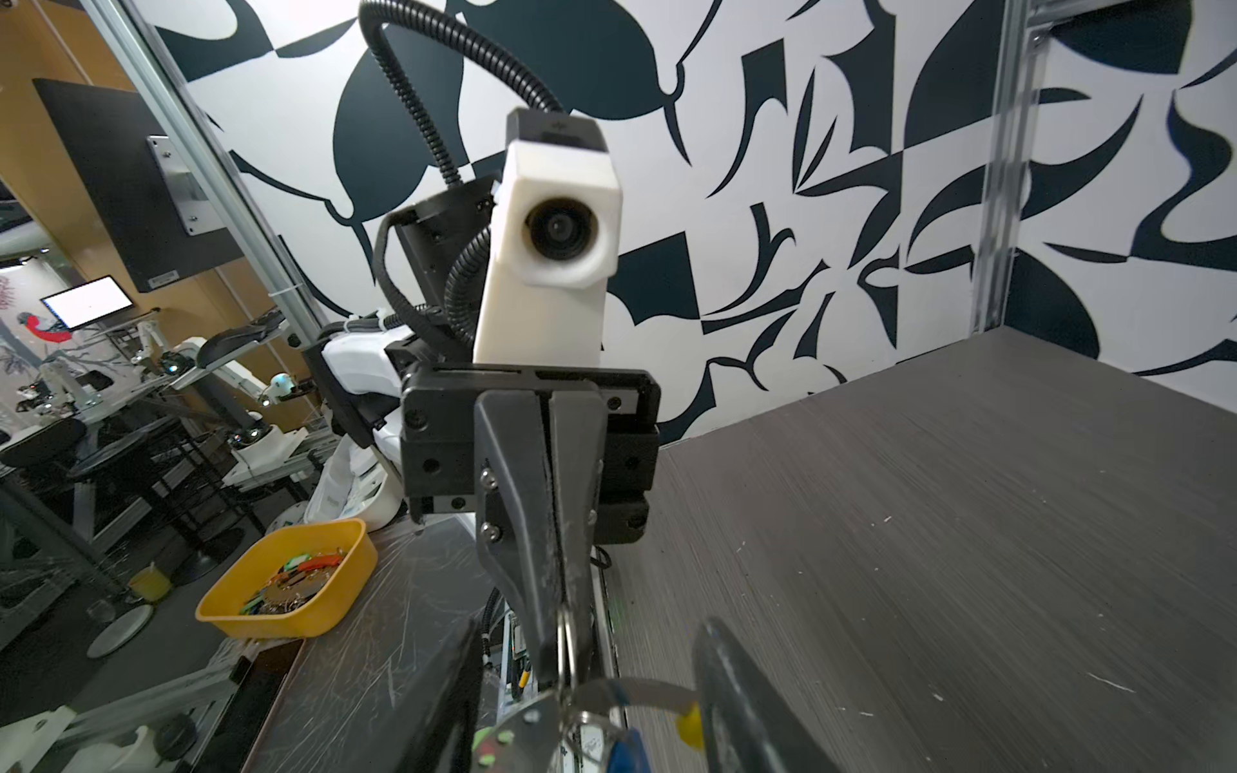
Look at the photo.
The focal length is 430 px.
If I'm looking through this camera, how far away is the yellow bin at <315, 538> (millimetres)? roughly 724 millimetres
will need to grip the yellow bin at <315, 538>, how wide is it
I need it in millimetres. roughly 254 millimetres
